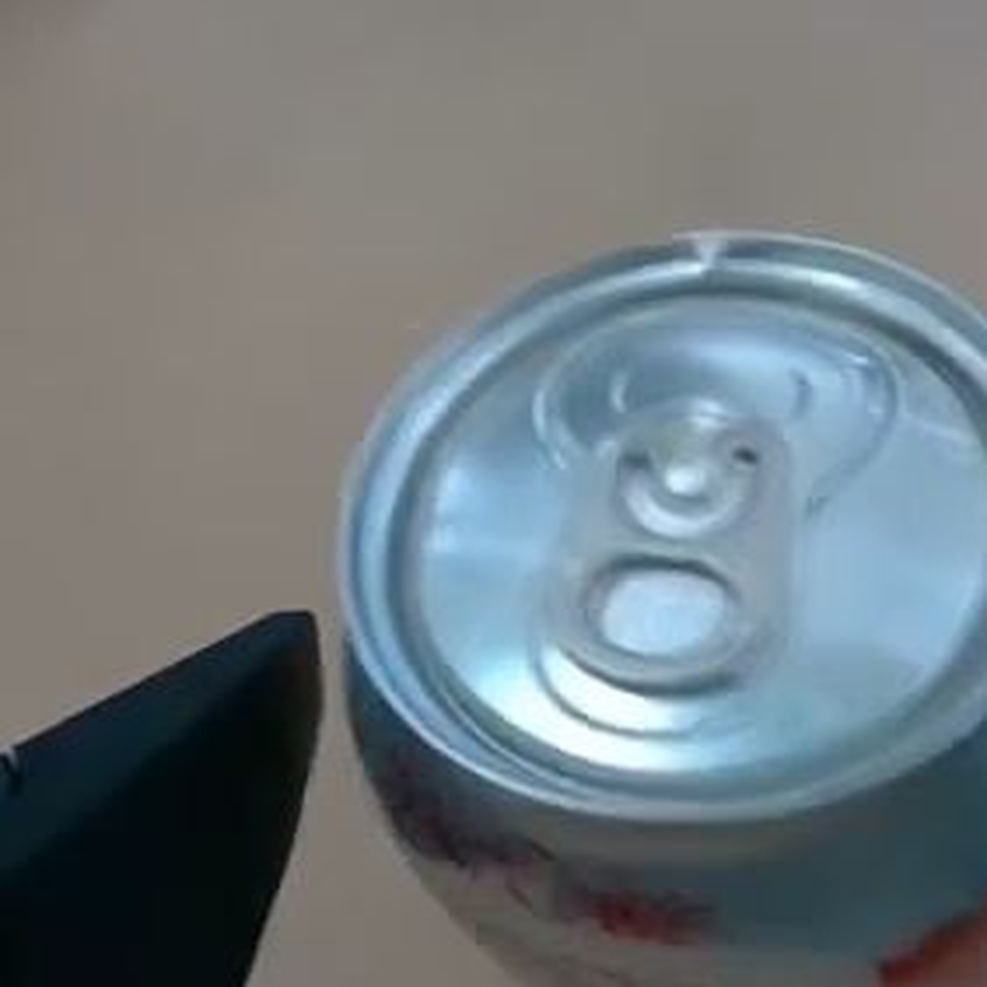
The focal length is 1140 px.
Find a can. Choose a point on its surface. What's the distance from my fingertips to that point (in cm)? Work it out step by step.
Where the fingertips would meet: pixel (704, 664), depth ≈ 11.0 cm
Can: pixel (733, 600), depth ≈ 8.4 cm
Ahead = object depth - fingertip depth = 8.4 - 11.0 = -2.6 cm
Right of the fingertips ≈ 0.0 cm
Down from the fingertips ≈ -0.9 cm
Distance = √(ahead² + right² + down²) = √((-2.6)² + 0.0² + (-0.9)²) = 2.8 cm
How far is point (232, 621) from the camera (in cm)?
25.2
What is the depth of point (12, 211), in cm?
37.0
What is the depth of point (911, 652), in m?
0.080
